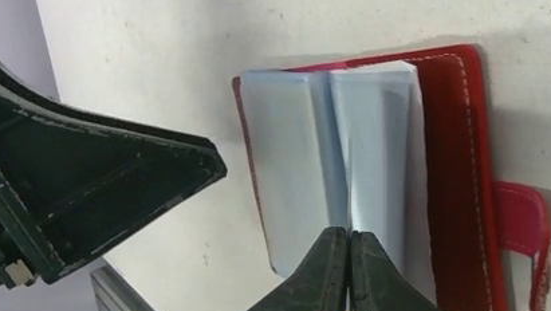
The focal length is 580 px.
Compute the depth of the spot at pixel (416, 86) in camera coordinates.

Somewhere near 18.2 cm.

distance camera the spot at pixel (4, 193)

Estimated at 23.9 cm.

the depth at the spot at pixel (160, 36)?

Approximately 38.4 cm.

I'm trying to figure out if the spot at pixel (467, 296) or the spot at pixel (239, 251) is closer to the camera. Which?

Pretty sure it's the spot at pixel (467, 296).

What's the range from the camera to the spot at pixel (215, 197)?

About 37.2 cm.

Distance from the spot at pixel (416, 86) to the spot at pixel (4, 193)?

My estimate is 16.3 cm.

